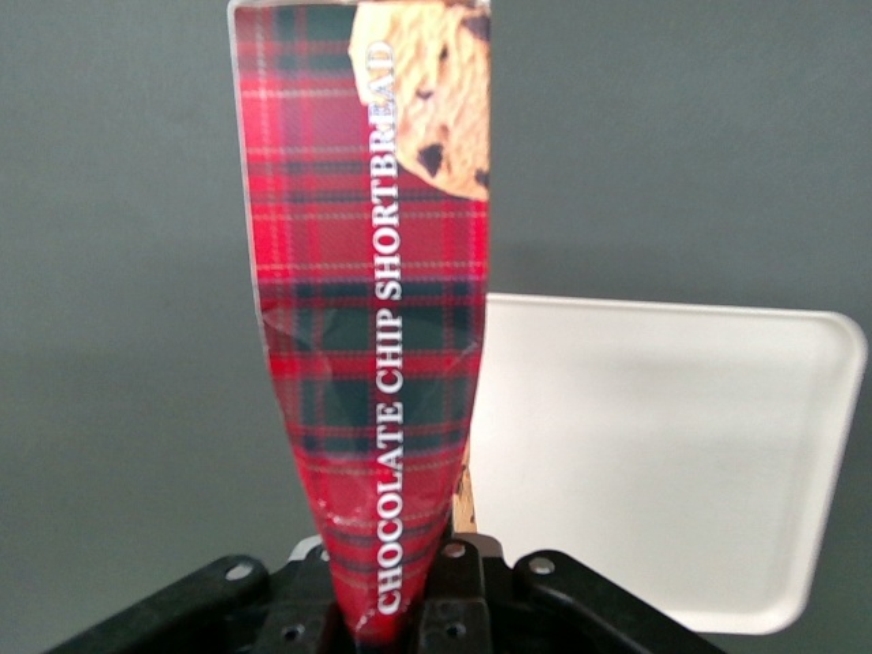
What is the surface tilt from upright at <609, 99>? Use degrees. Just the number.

90

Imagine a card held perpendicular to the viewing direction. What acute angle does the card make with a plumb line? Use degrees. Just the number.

76

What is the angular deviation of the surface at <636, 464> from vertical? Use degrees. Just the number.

88

